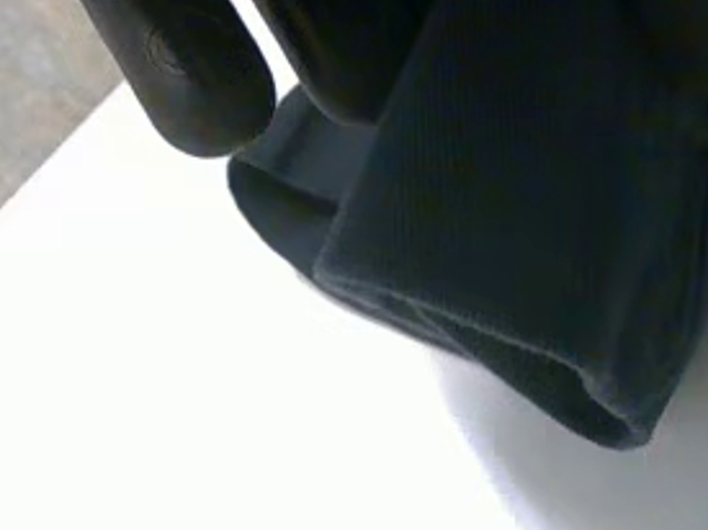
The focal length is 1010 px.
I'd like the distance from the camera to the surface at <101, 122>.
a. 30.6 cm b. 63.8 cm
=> b
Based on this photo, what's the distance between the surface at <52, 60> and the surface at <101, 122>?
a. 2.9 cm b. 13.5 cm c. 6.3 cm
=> c
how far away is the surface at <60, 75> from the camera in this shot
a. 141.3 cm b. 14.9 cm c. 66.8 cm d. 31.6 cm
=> c
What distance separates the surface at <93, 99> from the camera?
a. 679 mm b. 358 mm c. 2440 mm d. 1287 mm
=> a
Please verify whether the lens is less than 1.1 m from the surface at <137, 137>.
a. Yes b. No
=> a
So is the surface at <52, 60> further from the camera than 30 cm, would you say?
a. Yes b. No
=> a
